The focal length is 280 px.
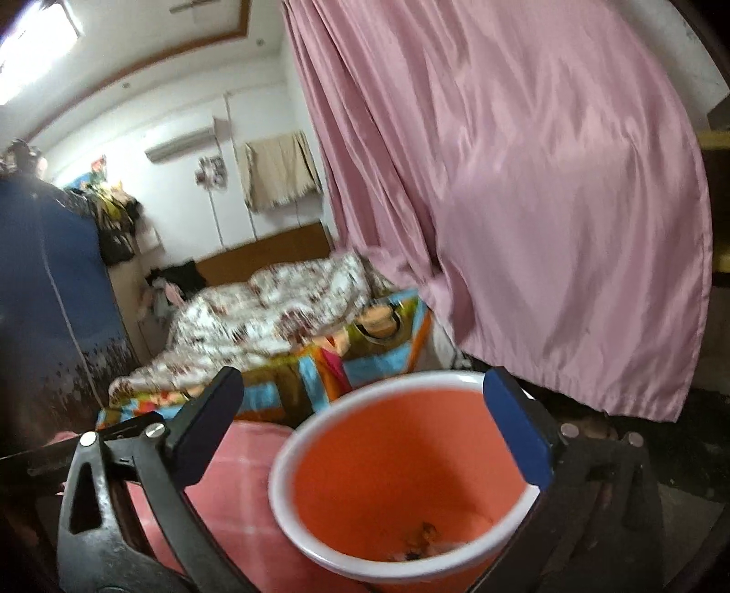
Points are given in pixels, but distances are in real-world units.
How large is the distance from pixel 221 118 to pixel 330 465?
10.644ft

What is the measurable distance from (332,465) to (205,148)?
3067mm

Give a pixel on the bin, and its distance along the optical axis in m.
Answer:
(402, 475), 0.343 m

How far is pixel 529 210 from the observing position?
1.146ft

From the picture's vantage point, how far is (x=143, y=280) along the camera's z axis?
211.6 cm

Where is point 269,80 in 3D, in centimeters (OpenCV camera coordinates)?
(-104.2, -244.1, 247.3)

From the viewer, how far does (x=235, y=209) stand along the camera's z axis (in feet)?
8.188

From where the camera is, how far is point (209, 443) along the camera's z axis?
0.080m

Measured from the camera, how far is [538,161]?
1.023 feet

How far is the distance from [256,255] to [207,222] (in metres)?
0.621

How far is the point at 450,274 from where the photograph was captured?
23.18 inches

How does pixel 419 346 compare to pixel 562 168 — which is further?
pixel 419 346

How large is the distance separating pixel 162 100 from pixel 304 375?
3.483 metres

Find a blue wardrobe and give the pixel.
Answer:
(50,292)

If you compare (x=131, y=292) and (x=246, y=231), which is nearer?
(x=131, y=292)

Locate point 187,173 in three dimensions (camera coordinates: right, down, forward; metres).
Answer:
(-1.745, -1.193, 2.283)

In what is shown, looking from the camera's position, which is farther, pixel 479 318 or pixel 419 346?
pixel 419 346

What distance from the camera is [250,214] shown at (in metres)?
2.554

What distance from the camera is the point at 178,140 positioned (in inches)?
82.01
